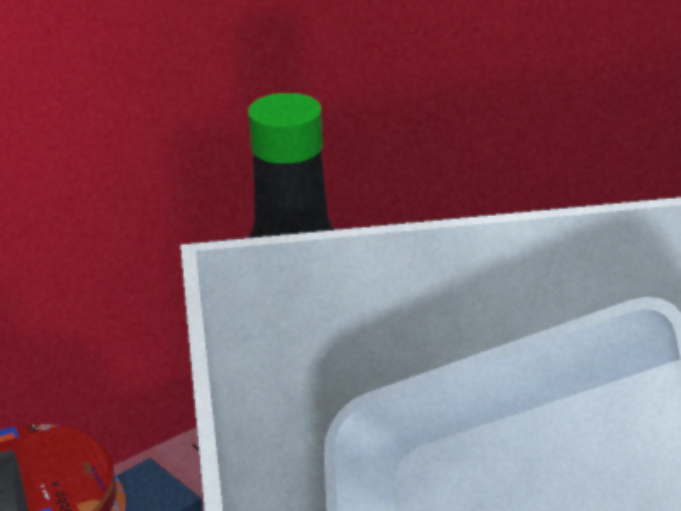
point 179,466 range from camera:
33.0 inches
deeper object, point 323,253 vs point 442,114:
point 442,114
more distant: point 219,409 or point 564,340:
point 219,409
point 438,175 distance from viewpoint:
48.9 inches
point 46,411 camera range:
43.6 inches
